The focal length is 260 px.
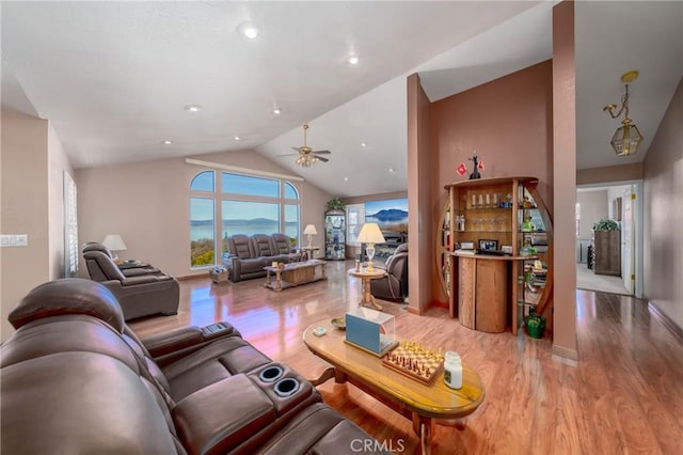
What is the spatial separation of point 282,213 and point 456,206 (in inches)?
246

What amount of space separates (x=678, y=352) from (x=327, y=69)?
4.65m

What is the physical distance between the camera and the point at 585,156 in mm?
4570

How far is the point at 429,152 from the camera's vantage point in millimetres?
4184

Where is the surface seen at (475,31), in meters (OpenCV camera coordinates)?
(1.40, -2.04, 2.70)

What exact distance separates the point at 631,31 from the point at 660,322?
3483 mm

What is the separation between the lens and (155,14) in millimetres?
1631

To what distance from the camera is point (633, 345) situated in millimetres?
2756

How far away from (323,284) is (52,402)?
5.37 meters

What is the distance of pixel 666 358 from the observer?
2492 mm

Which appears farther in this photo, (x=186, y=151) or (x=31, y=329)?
(x=186, y=151)

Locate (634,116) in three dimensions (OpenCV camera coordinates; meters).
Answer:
(4.10, -1.55, 3.62)

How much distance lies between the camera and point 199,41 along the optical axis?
6.46 ft

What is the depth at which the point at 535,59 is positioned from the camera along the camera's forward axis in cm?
323

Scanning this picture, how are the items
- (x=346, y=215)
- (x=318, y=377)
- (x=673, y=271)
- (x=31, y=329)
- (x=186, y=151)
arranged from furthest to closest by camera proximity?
(x=346, y=215)
(x=186, y=151)
(x=673, y=271)
(x=318, y=377)
(x=31, y=329)

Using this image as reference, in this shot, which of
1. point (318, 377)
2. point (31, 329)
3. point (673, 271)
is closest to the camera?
point (31, 329)

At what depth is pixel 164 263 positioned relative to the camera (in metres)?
6.21

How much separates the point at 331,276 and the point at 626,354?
206 inches

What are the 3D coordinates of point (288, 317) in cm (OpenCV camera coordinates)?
(-75, 129, 369)

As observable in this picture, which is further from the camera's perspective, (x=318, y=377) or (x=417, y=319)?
(x=417, y=319)

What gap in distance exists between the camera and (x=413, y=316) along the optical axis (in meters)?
3.69

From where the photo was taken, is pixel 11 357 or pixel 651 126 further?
pixel 651 126

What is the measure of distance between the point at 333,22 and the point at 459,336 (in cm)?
342
